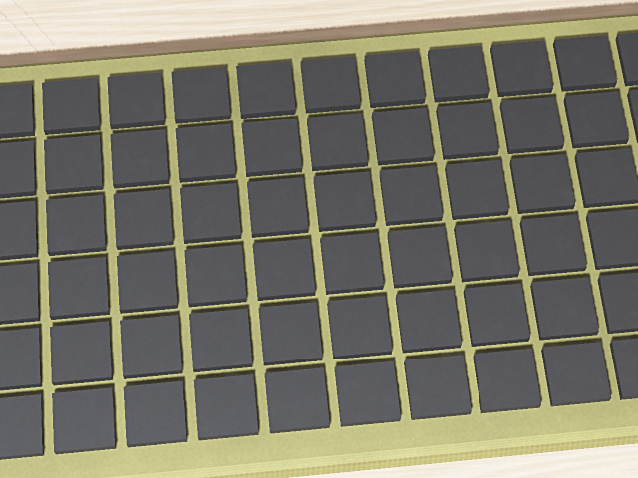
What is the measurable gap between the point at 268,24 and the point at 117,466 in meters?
0.149

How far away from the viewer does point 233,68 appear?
0.427m

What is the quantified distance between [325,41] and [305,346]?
0.319 ft

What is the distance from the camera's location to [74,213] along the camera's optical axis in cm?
40.5

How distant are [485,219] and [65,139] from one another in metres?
0.123

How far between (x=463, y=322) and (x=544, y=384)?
28 millimetres

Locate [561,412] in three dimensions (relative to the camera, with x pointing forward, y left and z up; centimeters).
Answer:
(38.7, -6.5, -4.7)

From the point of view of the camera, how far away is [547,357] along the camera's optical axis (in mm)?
390

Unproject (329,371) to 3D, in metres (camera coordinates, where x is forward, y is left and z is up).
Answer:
(0.391, -0.003, -0.036)

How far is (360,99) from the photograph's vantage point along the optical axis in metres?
0.423

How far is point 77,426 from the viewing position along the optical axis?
1.250ft

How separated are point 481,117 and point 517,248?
0.135 ft

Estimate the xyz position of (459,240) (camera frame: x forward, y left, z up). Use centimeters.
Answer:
(40.3, -3.9, 0.0)

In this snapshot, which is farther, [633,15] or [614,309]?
[633,15]

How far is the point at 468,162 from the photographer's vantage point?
1.364 feet

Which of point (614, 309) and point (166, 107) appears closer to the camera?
point (614, 309)

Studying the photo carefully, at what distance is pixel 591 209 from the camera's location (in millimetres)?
411

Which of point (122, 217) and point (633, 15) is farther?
point (633, 15)

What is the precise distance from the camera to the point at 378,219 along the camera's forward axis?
40.9 cm

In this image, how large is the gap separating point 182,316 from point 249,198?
39 mm

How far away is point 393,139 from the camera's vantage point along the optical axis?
41.5cm
